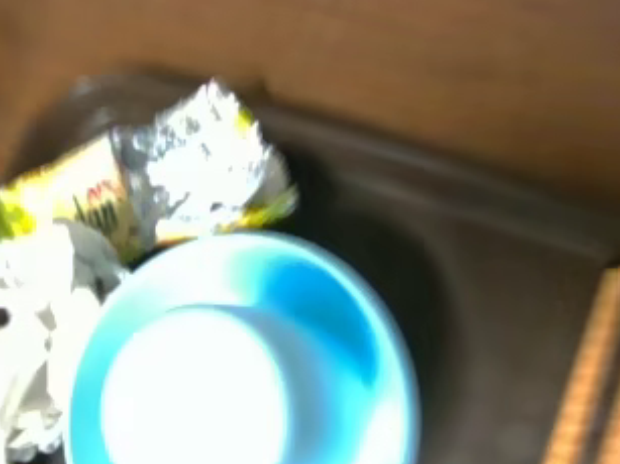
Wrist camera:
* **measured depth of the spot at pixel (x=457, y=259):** 25 cm
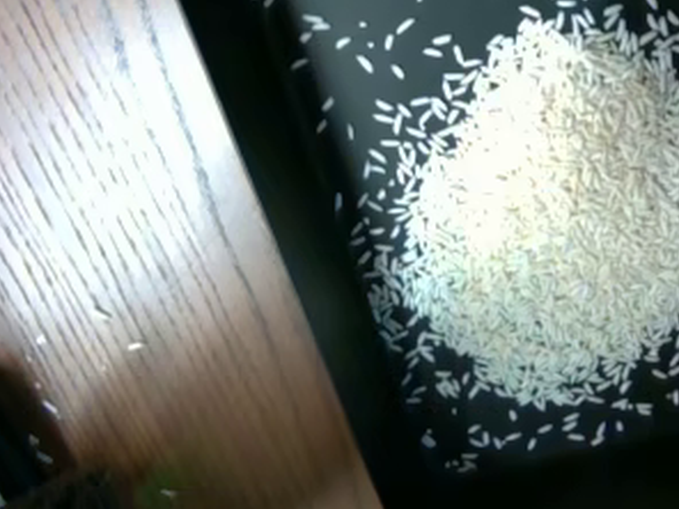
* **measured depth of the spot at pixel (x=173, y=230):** 29 cm
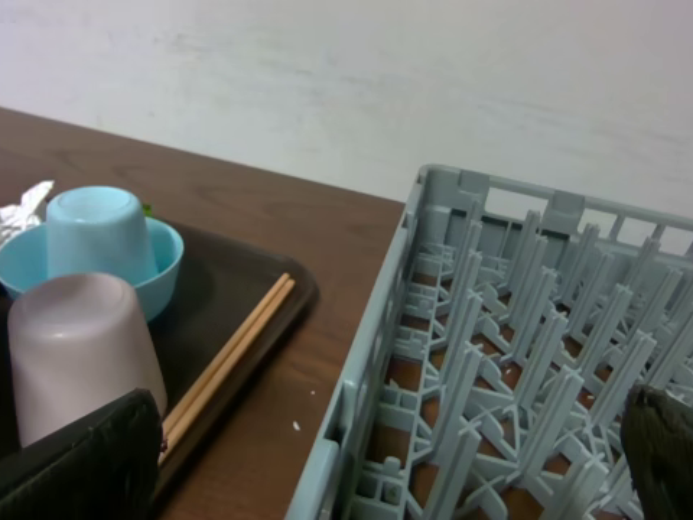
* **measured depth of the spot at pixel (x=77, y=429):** 8 cm
